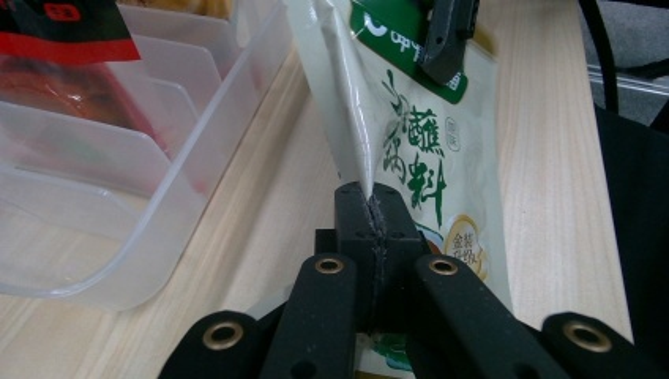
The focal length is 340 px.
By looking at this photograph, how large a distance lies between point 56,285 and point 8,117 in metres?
0.080

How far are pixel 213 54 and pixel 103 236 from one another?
11.2 cm

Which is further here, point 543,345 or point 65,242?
point 65,242

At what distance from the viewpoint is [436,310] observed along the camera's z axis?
62 millimetres

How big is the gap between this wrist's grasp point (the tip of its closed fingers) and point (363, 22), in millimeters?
65

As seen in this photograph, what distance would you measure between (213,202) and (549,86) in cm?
23.5

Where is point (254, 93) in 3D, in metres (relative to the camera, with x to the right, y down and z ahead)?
(-0.049, -0.058, 0.209)

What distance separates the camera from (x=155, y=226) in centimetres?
13.2

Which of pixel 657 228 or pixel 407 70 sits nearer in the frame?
pixel 407 70

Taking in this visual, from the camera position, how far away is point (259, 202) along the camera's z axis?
18.9 cm

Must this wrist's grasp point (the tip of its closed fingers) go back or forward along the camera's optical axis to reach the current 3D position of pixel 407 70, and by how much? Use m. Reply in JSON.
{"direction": "forward", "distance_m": 0.028}

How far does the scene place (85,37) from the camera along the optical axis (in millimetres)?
118

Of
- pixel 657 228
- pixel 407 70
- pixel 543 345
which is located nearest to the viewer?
pixel 543 345

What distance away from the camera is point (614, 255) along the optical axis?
172mm

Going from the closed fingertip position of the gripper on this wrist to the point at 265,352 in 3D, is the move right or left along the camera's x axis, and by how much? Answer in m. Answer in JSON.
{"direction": "left", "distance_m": 0.022}

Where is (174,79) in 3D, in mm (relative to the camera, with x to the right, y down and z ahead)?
(-83, -57, 177)

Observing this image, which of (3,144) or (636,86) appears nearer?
(3,144)

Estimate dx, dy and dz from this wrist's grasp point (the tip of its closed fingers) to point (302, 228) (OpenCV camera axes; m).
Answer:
(-0.027, 0.013, 0.067)

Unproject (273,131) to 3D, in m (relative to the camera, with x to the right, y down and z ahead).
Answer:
(-0.038, -0.037, 0.216)

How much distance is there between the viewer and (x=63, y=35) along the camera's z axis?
11.7 cm

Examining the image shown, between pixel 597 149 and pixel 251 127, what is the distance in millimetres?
214

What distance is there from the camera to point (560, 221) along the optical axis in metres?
0.181

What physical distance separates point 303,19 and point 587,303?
0.573ft

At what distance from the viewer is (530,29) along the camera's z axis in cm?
26.9

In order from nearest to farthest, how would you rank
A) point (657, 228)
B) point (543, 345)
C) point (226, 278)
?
point (543, 345) → point (226, 278) → point (657, 228)

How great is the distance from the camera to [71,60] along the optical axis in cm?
12.5

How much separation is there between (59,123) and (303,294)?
14.2 cm
